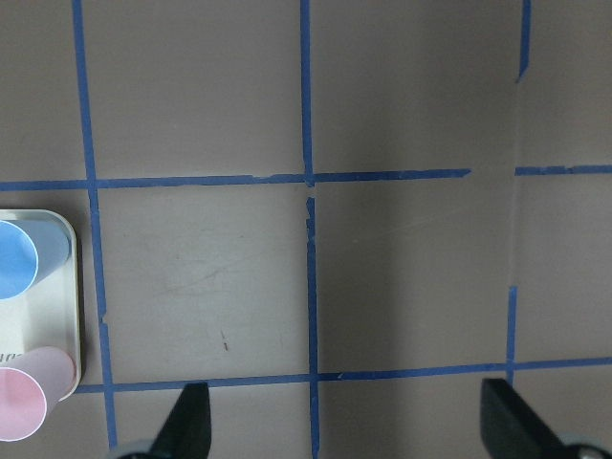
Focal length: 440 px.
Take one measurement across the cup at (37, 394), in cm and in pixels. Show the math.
True size ≈ 8.8 cm
Endpoints: (37, 348), (37, 429)
Size in pixels = 429 - 348 = 81 px
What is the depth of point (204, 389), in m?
0.142
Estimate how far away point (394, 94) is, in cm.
49.4
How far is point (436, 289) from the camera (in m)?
0.527
